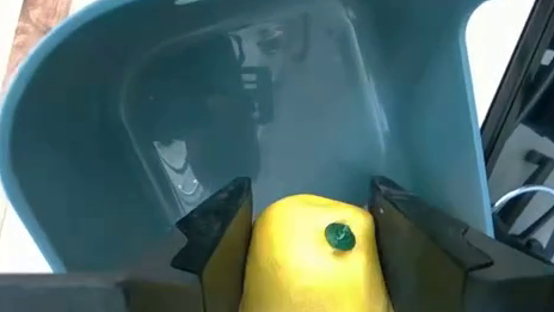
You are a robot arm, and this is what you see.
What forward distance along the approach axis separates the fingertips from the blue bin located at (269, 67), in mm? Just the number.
73

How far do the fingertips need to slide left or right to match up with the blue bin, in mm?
left by 14

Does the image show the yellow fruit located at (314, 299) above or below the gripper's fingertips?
below

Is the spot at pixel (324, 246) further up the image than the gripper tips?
no

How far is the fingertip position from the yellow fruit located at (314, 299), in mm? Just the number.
33

